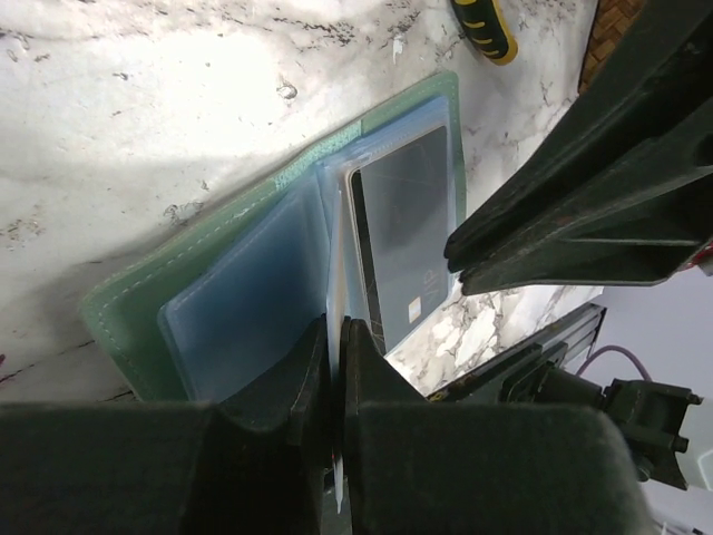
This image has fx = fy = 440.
<question>How far should the end effector advance along its axis to be level with the grey credit card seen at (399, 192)?
[A] 6.6 centimetres [B] 12.9 centimetres [C] 4.7 centimetres [D] 9.2 centimetres</question>
<answer>C</answer>
<question>lateral delta fingertips to the grey credit card
[A] right 2.1 centimetres [B] left 2.1 centimetres</question>
<answer>A</answer>
